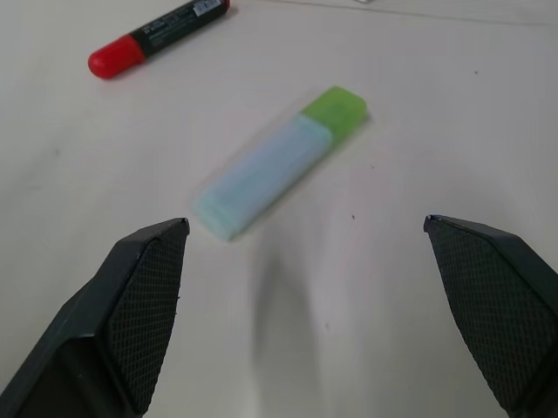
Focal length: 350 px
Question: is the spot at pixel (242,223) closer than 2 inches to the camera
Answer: No

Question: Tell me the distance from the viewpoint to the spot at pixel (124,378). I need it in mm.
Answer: 61 millimeters

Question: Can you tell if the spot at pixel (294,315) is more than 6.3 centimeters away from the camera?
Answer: Yes

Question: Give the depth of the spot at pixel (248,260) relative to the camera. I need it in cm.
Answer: 14.0 centimeters

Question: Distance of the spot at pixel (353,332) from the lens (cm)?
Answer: 12.2 centimeters

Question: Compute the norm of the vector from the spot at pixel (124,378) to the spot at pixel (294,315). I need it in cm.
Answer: 7.5 centimeters

